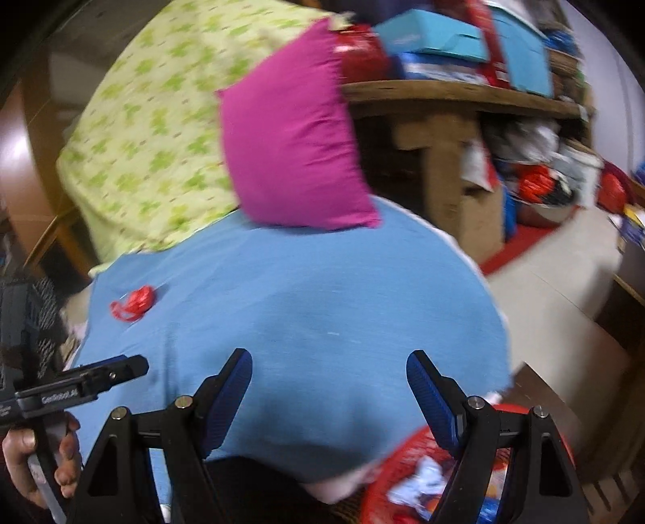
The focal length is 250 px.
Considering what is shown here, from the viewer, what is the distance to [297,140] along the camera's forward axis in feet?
1.064

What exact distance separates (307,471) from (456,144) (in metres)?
0.661

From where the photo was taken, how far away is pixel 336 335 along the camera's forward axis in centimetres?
27.7

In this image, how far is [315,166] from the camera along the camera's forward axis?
0.345 metres

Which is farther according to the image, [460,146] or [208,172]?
[208,172]

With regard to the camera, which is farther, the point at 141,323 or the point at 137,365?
the point at 141,323

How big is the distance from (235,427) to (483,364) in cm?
28.7

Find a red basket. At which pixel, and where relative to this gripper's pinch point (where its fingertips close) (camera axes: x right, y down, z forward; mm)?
(403, 456), offset (82, 148, 82)

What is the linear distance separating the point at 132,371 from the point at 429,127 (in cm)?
62.2

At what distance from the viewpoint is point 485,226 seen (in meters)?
0.731

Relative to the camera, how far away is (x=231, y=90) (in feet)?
1.285

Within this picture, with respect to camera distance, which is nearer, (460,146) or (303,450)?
(303,450)

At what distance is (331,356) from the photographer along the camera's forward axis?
260 mm

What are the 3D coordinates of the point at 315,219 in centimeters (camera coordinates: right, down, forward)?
(-2.0, -11.5, 42.6)

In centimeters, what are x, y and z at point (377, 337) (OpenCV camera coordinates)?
(5.6, 5.8, 26.4)

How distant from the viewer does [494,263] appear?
811mm

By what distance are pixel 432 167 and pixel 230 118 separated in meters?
0.448

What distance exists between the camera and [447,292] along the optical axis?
286mm
